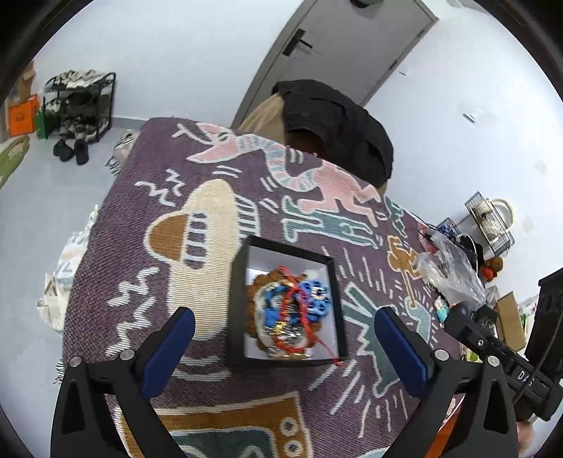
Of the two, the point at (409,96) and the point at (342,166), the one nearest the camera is the point at (342,166).
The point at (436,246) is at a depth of 49.8 cm.
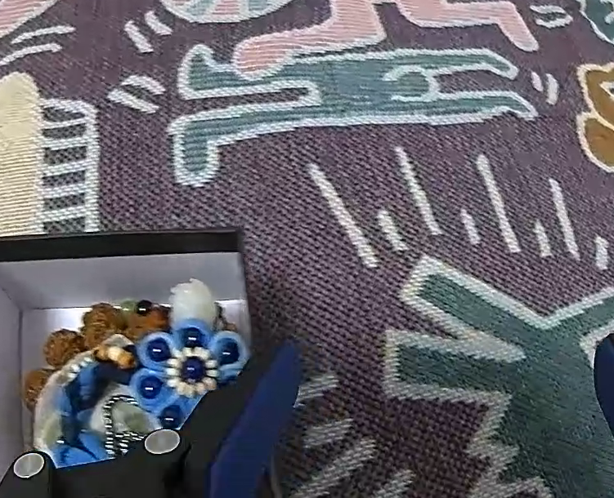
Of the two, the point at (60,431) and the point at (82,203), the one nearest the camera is the point at (60,431).
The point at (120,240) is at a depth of 15.6 cm.
